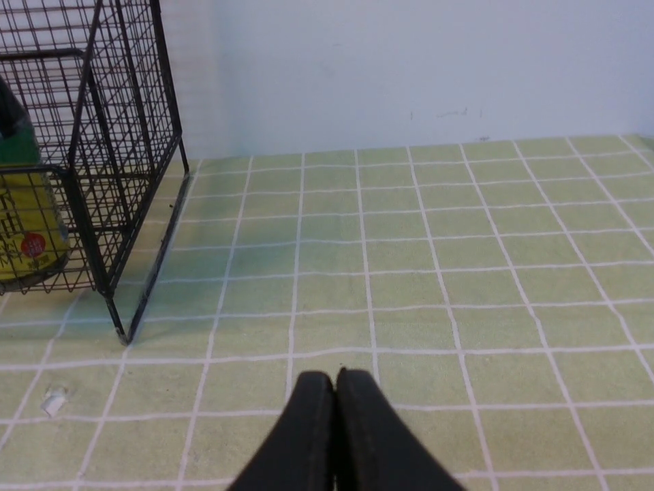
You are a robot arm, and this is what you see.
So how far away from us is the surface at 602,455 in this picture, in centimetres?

roughly 29.2cm

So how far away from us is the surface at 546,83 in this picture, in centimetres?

roughly 55.6cm

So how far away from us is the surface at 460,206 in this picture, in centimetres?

roughly 48.7cm

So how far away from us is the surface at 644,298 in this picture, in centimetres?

roughly 38.3cm

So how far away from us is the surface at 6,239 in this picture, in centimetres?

roughly 34.1cm

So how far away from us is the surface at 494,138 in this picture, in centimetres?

roughly 58.4cm

